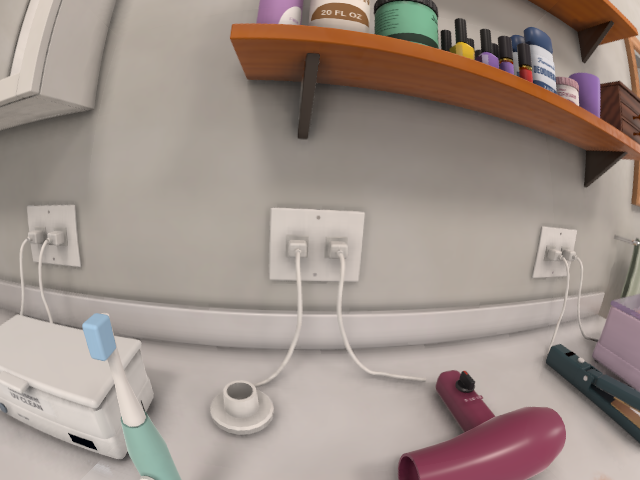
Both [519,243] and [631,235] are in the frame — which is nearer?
[519,243]

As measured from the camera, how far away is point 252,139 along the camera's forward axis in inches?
16.33

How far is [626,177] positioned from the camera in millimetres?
518

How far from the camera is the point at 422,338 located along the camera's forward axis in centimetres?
50.3

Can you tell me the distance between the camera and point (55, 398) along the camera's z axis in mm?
178

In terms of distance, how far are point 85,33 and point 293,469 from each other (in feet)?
2.150

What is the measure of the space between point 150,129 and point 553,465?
724mm

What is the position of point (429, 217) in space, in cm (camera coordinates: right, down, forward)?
(18.2, -3.7, 47.2)

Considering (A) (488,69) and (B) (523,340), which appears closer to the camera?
(A) (488,69)

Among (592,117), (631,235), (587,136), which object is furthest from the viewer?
(631,235)

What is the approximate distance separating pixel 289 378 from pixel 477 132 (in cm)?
50.8

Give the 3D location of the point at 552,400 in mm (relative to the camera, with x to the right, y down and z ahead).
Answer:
(361, 249, 315)

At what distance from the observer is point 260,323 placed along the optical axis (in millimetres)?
461

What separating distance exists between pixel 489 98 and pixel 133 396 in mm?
513

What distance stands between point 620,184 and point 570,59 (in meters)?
0.379

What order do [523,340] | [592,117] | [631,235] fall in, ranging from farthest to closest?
[631,235] > [523,340] > [592,117]

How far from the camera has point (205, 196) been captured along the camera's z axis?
0.425m

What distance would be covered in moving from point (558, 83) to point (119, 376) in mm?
628

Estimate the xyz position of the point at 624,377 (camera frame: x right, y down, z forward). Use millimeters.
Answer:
(559, 253, 296)

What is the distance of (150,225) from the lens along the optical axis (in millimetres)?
424

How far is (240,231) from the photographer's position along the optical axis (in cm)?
44.3

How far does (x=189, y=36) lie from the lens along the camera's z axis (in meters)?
0.363

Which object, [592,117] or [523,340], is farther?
[523,340]
